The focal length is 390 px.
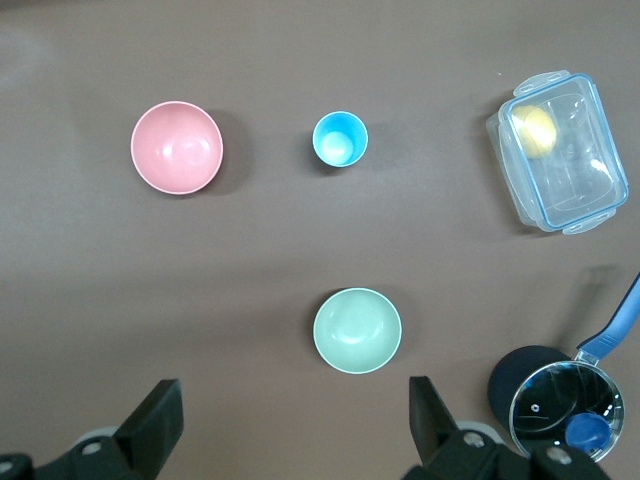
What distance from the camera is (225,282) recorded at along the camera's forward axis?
626 millimetres

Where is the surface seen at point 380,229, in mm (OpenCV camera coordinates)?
(93, -19, 620)

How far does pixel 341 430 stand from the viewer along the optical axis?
0.650 meters

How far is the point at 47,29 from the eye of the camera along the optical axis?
1.934 feet

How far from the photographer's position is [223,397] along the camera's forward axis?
0.643 m

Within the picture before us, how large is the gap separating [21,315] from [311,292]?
478mm

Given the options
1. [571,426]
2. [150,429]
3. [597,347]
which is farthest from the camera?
[597,347]

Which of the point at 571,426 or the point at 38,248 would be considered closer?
the point at 571,426

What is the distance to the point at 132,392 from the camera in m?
0.642

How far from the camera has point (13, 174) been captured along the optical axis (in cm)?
60.8

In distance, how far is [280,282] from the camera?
62.7 centimetres

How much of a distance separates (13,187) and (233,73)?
395 millimetres

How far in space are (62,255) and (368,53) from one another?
1.915 feet

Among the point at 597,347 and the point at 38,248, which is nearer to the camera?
the point at 597,347

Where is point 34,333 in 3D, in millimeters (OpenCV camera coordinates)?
(-475, 152, 632)

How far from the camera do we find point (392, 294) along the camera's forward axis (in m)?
0.630

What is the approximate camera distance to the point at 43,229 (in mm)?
617

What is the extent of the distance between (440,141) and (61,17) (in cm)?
61.4

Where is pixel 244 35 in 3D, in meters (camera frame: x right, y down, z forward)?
(-0.120, -0.317, 0.591)

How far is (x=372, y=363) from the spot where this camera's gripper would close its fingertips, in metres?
0.468

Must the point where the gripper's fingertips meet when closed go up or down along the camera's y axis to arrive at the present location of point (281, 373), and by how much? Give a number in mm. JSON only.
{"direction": "down", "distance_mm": 159}

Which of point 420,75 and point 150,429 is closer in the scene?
point 150,429

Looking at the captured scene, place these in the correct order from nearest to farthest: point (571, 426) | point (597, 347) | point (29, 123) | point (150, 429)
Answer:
1. point (150, 429)
2. point (571, 426)
3. point (597, 347)
4. point (29, 123)

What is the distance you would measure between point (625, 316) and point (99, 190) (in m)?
0.812

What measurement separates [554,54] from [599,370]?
0.481 m

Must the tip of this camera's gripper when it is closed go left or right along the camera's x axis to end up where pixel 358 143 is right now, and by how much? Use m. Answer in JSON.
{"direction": "right", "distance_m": 0.064}

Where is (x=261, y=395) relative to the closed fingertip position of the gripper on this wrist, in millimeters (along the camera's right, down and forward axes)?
(-91, 197, 479)
